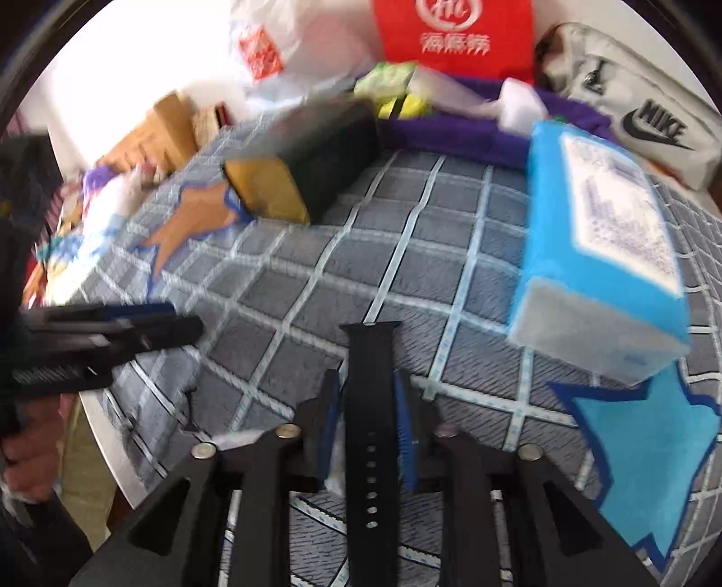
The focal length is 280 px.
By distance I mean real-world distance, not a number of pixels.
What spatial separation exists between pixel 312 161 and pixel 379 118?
0.10m

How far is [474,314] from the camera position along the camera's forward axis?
135 mm

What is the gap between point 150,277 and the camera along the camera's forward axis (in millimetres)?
206

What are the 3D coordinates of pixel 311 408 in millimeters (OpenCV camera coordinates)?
(-19, 34, 88)

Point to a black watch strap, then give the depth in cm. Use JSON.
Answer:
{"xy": [372, 406], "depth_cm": 10.4}

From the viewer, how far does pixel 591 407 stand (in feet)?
0.31

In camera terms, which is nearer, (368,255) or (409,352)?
(409,352)

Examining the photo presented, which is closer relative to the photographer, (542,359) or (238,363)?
(542,359)

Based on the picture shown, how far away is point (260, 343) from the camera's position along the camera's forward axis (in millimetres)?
149

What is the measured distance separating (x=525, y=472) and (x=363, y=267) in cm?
13.5

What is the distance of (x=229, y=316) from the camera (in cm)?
16.2

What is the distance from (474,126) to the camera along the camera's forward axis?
0.18 metres

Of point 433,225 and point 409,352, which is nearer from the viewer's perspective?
point 409,352

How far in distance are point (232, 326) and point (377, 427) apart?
11.1cm

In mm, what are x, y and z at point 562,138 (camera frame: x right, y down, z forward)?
(124, -106, 118)

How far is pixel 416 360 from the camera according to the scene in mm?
128

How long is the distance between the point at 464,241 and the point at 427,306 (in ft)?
0.17

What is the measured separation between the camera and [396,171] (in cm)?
21.0
